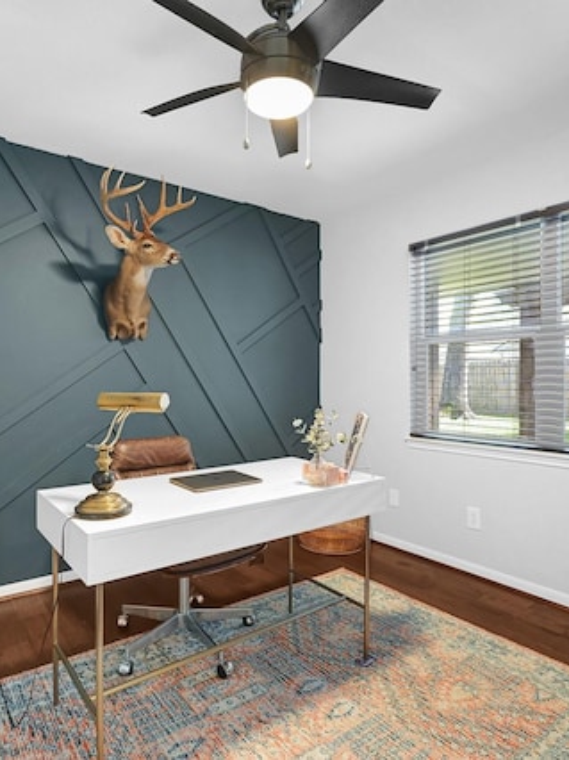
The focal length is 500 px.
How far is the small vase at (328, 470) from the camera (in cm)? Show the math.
Endpoints: (301, 472), (349, 474)
True size ≈ 20.1 cm
Apparent size = √((349 - 301)² + (474 - 472)²) = 48 px
Depth = focal length × true size / apparent size = 500 × 20.1 / 48 = 209.4 cm
